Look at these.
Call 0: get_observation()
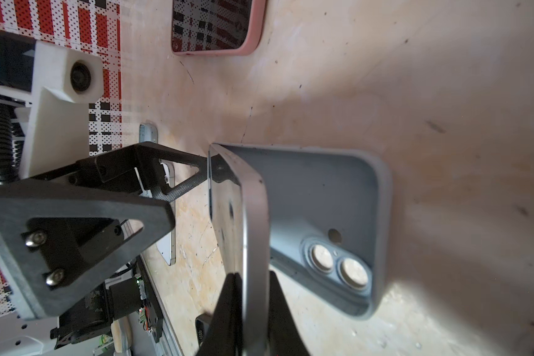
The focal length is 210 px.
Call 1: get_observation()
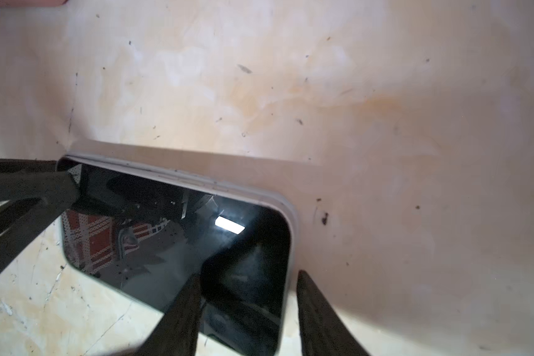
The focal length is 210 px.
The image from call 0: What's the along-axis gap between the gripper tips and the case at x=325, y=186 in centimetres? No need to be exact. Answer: 4
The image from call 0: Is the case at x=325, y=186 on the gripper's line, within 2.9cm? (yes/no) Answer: no
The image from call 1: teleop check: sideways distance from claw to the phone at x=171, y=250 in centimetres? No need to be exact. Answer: left: 4
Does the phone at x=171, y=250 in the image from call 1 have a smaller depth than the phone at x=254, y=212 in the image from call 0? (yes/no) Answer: no
